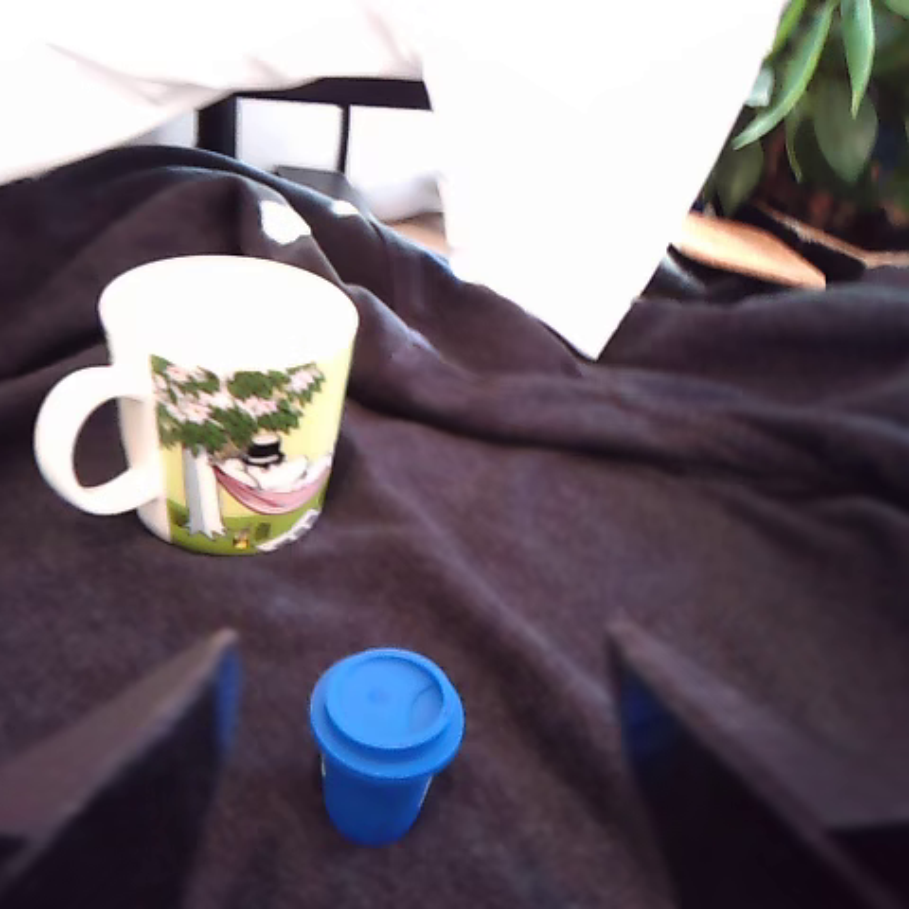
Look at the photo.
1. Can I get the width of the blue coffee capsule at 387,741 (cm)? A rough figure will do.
roughly 3 cm
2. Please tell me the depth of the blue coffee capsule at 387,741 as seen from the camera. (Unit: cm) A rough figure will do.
roughly 19 cm
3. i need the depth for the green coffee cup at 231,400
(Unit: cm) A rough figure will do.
roughly 26 cm
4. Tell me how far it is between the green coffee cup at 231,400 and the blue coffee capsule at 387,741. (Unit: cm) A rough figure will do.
roughly 11 cm
